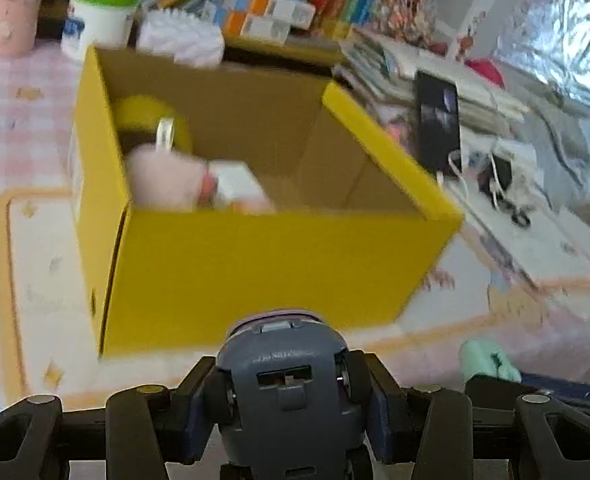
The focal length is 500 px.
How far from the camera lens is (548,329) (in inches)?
19.45

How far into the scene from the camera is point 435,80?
27.12 inches

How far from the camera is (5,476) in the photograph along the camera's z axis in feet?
0.200

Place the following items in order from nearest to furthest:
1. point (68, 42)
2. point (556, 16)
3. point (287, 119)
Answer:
point (287, 119)
point (68, 42)
point (556, 16)

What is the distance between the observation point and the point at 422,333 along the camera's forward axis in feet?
1.342

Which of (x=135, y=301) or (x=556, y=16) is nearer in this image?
(x=135, y=301)

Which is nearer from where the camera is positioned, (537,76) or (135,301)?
(135,301)

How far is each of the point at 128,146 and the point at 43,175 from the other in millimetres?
99

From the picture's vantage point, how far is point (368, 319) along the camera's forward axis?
0.374 m

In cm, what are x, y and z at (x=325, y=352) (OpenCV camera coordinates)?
(0.7, 2.7, 11.9)

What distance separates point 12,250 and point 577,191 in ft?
5.303

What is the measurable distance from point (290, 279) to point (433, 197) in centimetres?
13.1

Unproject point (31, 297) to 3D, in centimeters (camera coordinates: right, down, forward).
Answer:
(-16.9, 3.7, 28.9)

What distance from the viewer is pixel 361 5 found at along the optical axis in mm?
896

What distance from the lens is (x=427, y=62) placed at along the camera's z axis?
2.437 feet

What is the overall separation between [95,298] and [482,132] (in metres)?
0.677

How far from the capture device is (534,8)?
1291 millimetres

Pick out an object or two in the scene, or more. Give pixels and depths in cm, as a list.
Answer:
- pink plush (167, 179): 31.7 cm
- grey toy car (288, 411): 11.9 cm
